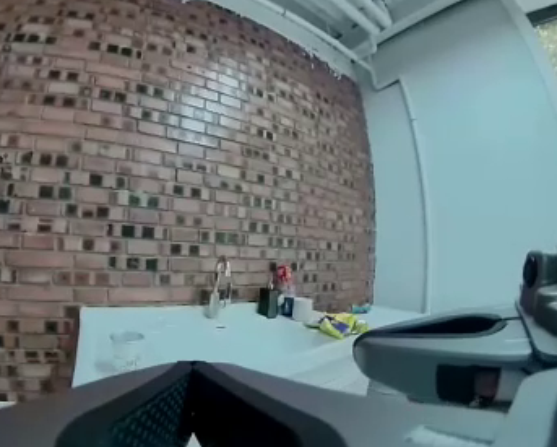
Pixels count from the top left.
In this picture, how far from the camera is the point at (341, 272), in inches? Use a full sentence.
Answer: The point at (341, 272) appears at a camera distance of 63 inches.
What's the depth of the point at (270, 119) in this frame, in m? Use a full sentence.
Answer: From the viewpoint of this photo, the point at (270, 119) is 1.30 metres away.
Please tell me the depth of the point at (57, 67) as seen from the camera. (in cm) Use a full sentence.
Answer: From the lens, the point at (57, 67) is about 60 centimetres away.
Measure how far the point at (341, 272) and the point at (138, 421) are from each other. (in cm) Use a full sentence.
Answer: The point at (341, 272) and the point at (138, 421) are 163 centimetres apart.
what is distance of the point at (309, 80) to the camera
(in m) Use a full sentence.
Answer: From the lens, the point at (309, 80) is about 1.61 metres away.
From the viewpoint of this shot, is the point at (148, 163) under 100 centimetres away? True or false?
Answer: True.
